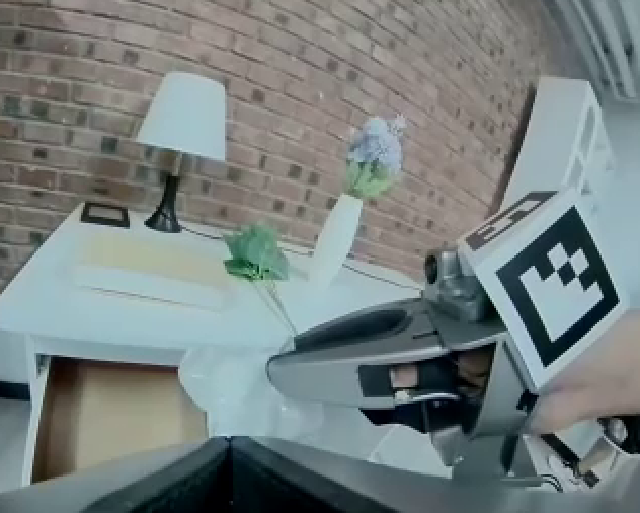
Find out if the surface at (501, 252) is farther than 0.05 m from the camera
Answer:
Yes
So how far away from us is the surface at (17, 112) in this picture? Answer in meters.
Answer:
~0.496 m
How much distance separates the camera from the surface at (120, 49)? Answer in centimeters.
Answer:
~60.0 cm
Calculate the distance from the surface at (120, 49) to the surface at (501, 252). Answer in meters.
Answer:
~0.896 m
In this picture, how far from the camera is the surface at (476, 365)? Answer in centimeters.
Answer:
~15.4 cm
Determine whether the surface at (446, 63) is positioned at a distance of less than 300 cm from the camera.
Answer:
Yes
